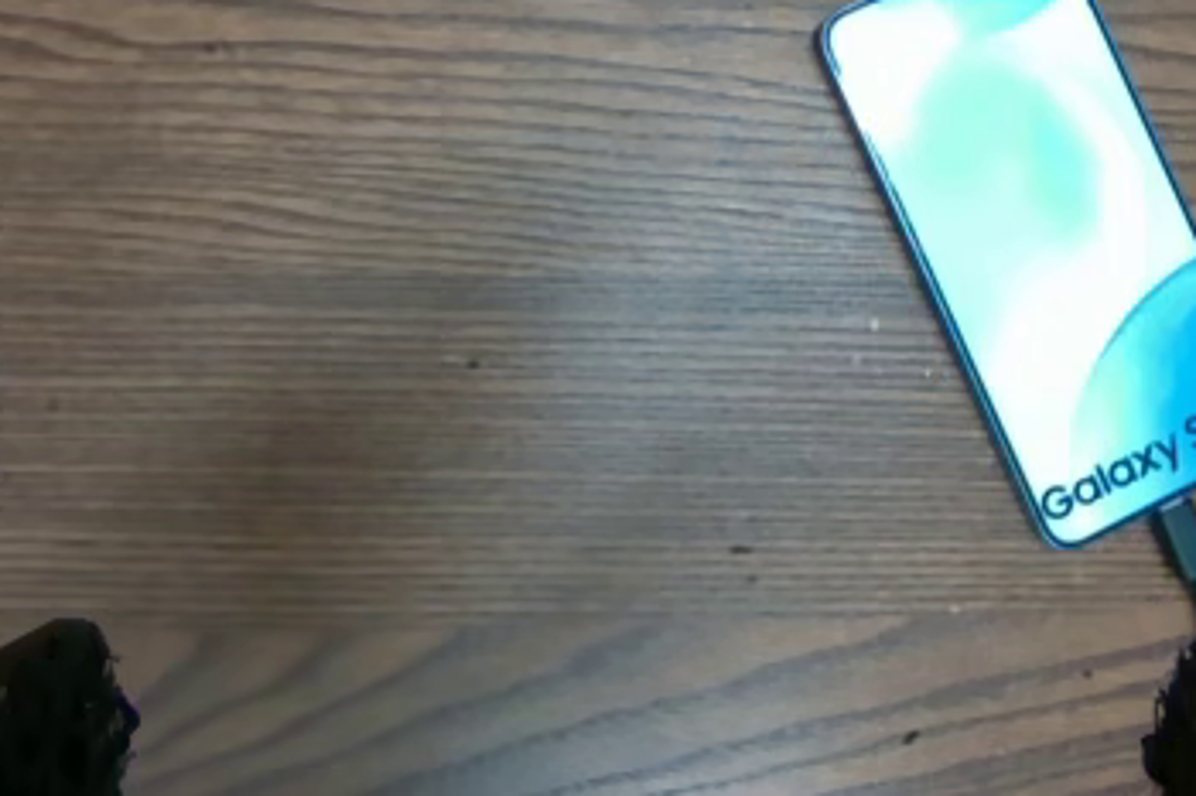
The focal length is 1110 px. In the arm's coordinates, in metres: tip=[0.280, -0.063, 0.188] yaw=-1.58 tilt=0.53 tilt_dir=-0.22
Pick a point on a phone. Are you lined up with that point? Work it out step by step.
Phone: at (1043, 216)
Where the gripper would land: (566, 464)
Gap right in the image ~ 0.126 m
Gap up in the image ~ 0.067 m
Image right, in the arm's axes = (cos(yaw), sin(yaw)) = (cos(-1.58), sin(-1.58)) = (-0.009, -1.000)
Image up, in the arm's axes = (-sin(yaw), cos(yaw)) = (1.000, -0.009)
Move = gap right * image right + gap up * image up = 0.126 * (-0.009, -1.000) + 0.067 * (1.000, -0.009) = (0.066, -0.127) m
Target = tip + move = (0.280, -0.063) + (0.066, -0.127) = (0.346, -0.190) m
Length of the move = sqrt(0.066**2 + (-0.127)**2) = 0.143 m
Lined up (within 0.02 m)? 0.143 >= 0.02, so no
